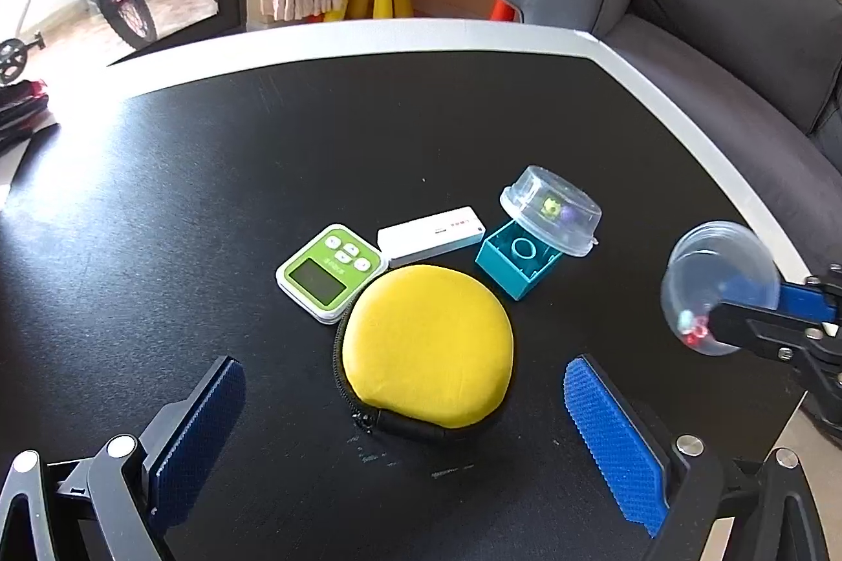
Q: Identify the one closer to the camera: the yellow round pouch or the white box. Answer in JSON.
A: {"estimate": "yellow round pouch"}
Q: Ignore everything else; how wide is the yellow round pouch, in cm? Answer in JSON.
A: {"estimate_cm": 6.9}
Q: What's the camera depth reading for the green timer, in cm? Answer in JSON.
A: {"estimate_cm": 18.9}
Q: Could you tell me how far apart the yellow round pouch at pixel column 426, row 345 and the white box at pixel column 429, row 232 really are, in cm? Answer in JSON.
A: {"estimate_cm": 7.5}
